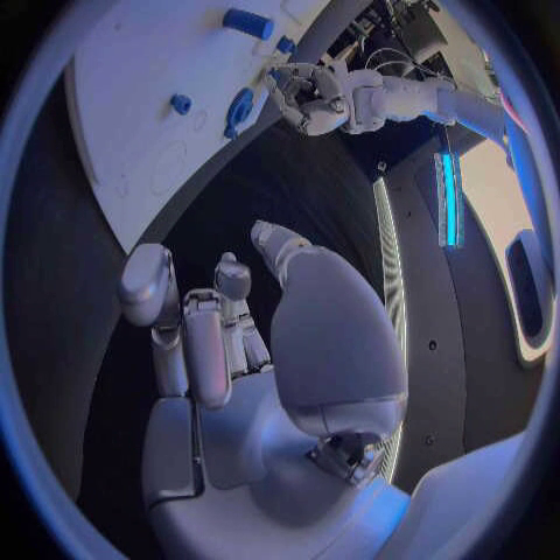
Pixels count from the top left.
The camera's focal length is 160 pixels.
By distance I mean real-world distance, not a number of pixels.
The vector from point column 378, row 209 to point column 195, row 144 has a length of 338cm.
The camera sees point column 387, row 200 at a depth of 244cm.
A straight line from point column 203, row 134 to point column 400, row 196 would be 324cm long.
